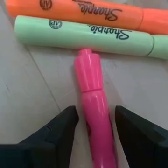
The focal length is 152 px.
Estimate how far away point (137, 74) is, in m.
0.109
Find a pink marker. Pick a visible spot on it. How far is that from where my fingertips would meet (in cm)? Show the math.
Where the fingertips would meet: pixel (94, 110), depth ≈ 10.9 cm
Pink marker: pixel (94, 112), depth ≈ 9.0 cm
Forward = object depth - fingertip depth = 9.0 - 10.9 = -1.9 cm
Right of the fingertips ≈ -0.2 cm
Down from the fingertips ≈ -0.2 cm
Straight-line distance = √(forward² + right² + down²) = √((-1.9)² + (-0.2)² + (-0.2)²) = 1.9 cm
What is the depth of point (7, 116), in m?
0.097
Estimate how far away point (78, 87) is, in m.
0.103
